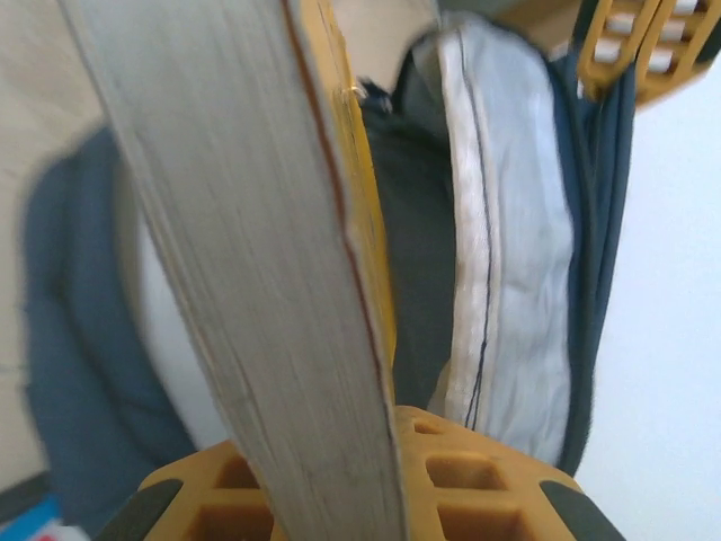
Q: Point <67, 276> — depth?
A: About 23.1 cm.
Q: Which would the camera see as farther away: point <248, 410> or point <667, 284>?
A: Point <667, 284>, I'd say.
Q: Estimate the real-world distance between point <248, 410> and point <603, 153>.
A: They're about 15.7 cm apart.
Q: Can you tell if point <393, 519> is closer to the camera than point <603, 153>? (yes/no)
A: Yes
